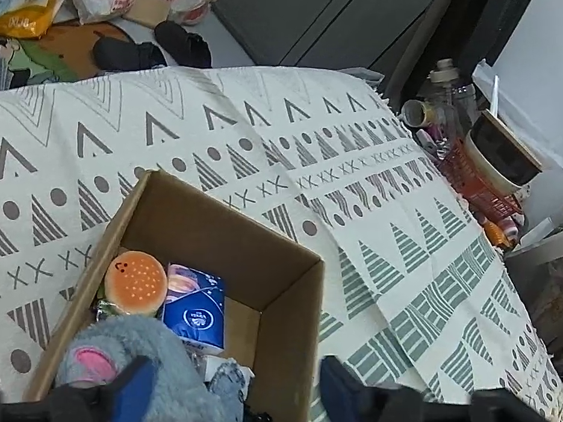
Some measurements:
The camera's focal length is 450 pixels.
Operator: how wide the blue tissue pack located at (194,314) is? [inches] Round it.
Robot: I'd estimate 2 in.
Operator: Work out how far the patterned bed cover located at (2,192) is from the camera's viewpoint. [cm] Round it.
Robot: Close to 34 cm.
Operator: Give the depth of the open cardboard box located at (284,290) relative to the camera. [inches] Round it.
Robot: Its depth is about 15 in.
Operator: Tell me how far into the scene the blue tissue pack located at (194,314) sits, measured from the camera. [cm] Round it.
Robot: 34 cm or so.
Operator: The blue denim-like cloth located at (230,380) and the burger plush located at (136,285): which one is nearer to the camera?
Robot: Looks like the blue denim-like cloth.
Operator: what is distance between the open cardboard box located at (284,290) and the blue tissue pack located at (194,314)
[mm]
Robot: ~84 mm
